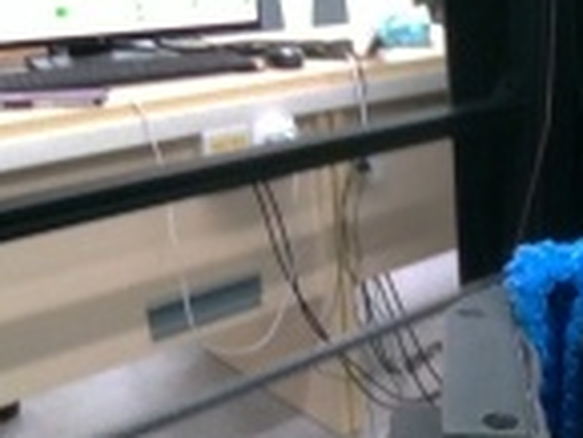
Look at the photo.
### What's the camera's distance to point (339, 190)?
158 centimeters

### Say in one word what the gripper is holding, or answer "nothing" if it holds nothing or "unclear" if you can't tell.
Unclear

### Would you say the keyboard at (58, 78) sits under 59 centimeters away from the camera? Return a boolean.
false

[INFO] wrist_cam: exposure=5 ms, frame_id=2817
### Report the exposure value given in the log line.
The exposure is 5 ms.

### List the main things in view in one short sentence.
There is a desk with a monitor, a keyboard, a mouse and hanging cables, with dark bars and something fuzzy and blue in front.

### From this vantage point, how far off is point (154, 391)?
198 centimeters

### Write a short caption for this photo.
Computer desk with hanging cables

